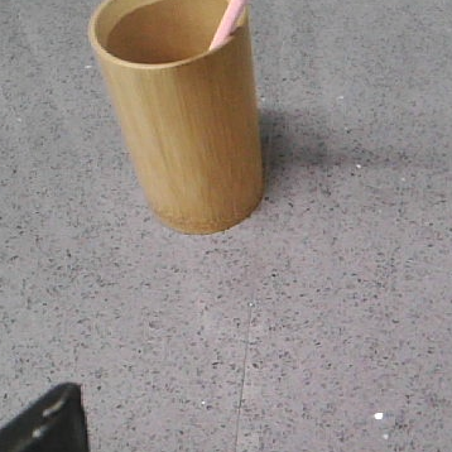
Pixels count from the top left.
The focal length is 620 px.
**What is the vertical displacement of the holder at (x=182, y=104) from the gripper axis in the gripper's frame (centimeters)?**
3.1 centimeters up.

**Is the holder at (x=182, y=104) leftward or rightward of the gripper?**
Left.

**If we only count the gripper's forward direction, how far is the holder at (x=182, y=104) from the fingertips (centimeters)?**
About 21.9 centimeters.

